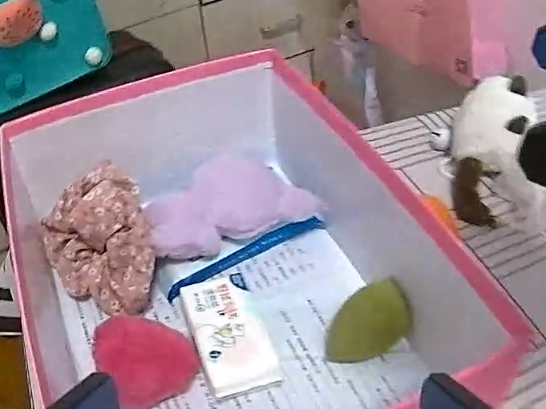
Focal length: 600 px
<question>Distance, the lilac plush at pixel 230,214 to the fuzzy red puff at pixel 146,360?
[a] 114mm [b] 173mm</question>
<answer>[a]</answer>
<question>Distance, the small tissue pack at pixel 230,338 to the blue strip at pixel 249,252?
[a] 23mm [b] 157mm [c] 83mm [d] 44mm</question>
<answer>[c]</answer>
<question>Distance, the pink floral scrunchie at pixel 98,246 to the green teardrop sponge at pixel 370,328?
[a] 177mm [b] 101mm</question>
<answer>[a]</answer>
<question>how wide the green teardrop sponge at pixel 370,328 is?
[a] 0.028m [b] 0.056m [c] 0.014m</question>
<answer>[b]</answer>
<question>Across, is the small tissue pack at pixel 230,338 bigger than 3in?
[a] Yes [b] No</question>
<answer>[b]</answer>
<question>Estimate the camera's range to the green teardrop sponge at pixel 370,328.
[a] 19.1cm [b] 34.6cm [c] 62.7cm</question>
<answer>[b]</answer>
